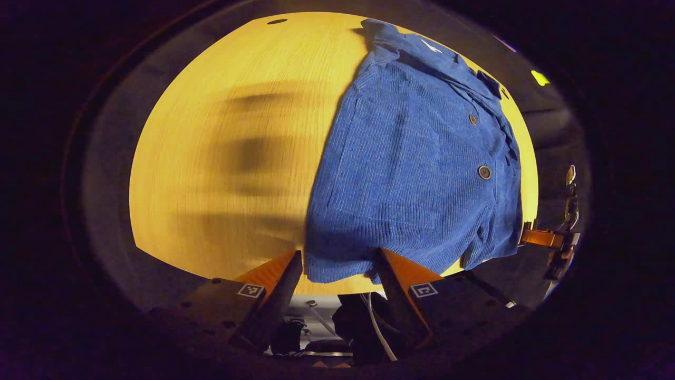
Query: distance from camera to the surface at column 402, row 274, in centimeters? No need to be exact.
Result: 9 cm.
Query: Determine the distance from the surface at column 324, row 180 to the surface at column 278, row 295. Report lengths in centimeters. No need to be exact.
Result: 12 cm.
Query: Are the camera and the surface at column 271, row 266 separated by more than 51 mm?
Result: Yes.
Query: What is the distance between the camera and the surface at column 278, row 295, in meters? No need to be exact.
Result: 0.08 m.
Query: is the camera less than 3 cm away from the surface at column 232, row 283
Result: No.
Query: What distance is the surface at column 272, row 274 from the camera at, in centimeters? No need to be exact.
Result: 9 cm.
